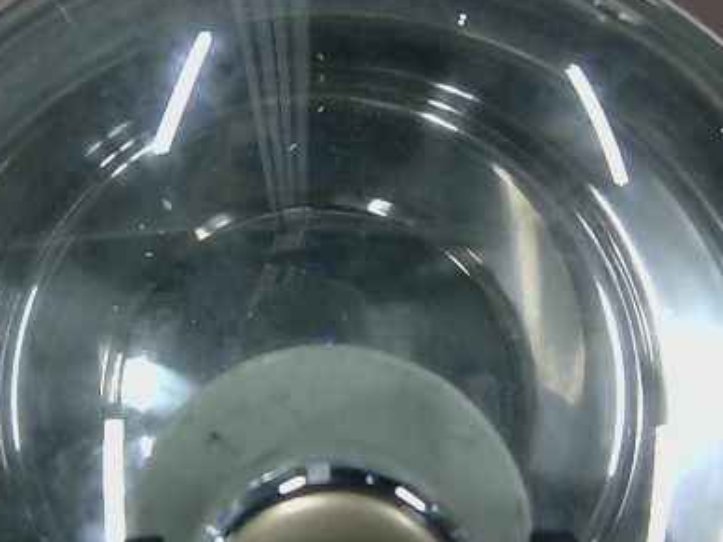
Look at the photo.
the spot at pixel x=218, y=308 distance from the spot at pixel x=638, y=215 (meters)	0.121
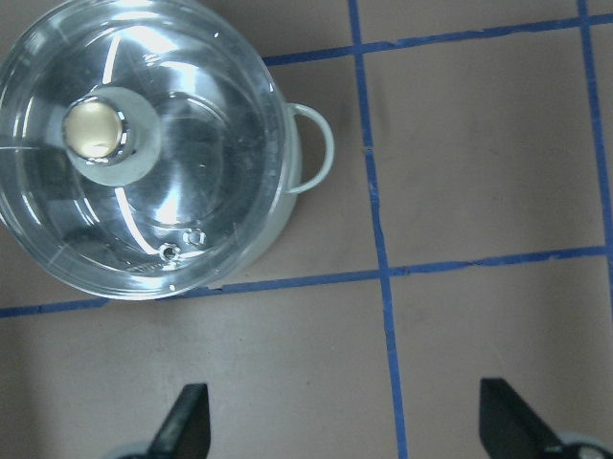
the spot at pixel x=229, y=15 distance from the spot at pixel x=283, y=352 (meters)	0.368
